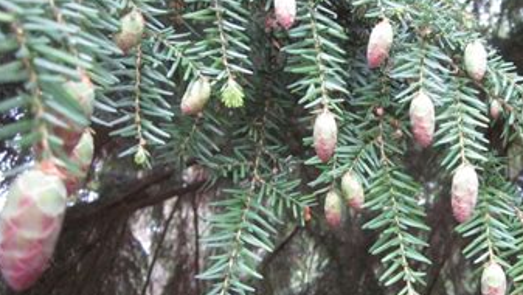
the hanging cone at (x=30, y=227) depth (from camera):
20.0 cm
